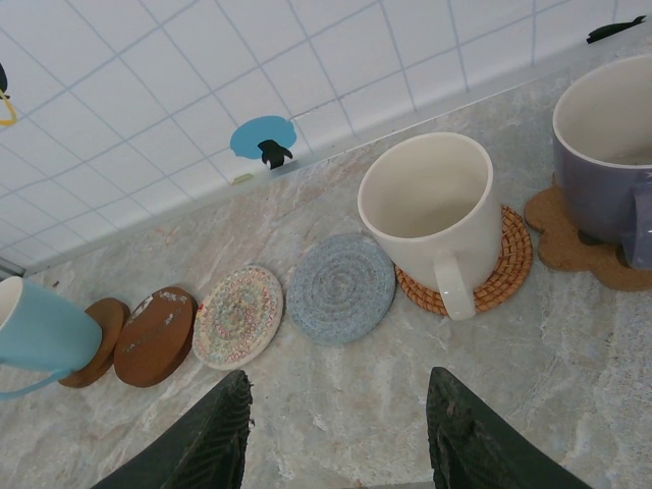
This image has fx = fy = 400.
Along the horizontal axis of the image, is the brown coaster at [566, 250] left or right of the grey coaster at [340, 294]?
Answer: right
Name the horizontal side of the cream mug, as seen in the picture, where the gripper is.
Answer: left
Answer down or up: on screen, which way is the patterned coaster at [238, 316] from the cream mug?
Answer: down
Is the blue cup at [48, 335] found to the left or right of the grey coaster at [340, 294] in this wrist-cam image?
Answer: left
